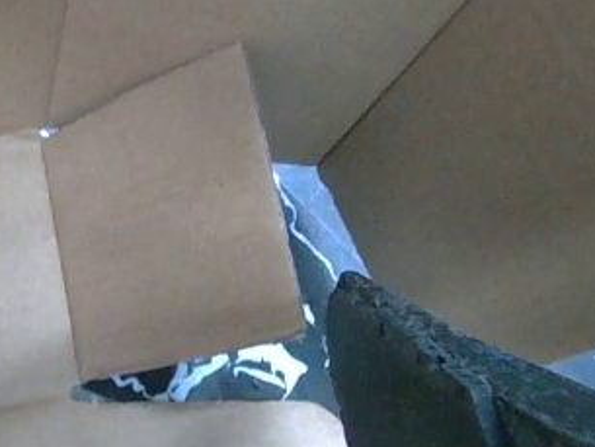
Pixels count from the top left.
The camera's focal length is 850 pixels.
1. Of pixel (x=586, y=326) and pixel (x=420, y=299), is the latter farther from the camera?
yep
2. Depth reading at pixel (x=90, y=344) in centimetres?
17.6
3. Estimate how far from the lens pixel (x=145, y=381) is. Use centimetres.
18.3
